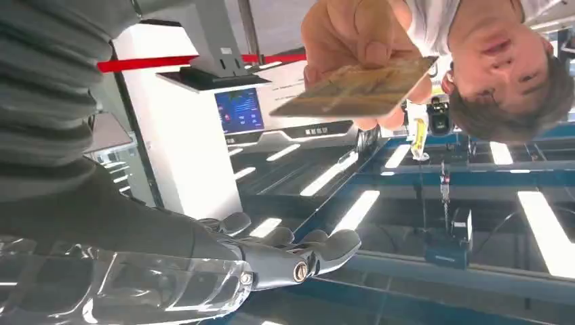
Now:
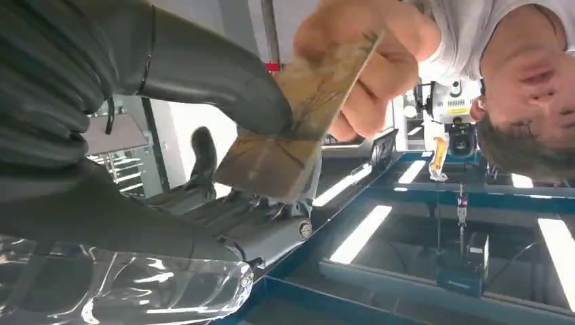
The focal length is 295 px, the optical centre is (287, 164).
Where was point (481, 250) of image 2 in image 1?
[464, 224]
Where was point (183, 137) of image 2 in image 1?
[167, 135]
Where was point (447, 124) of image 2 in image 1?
[425, 105]
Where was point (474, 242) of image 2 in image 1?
[457, 216]
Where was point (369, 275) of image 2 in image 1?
[360, 258]
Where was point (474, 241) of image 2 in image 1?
[458, 216]
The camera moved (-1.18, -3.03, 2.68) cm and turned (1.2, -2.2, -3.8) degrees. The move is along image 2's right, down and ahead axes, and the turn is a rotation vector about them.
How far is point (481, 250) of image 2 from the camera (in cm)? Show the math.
Same point in image 1: (464, 224)
Lens distortion: small
With the camera's turn undone = (464, 224) rotated by (-1.2, 2.2, 3.8) degrees = (476, 244)
Parallax in y = 244 - 250 = -6 px, too small to triangulate
Estimated depth: about 175.0 cm
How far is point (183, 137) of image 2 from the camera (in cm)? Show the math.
Same point in image 1: (167, 135)
Lens distortion: small
With the camera's turn undone = (167, 135) rotated by (-1.2, 2.2, 3.8) degrees = (182, 134)
Parallax in y = 134 - 137 = -3 px, too small to triangulate
Estimated depth: about 298.2 cm
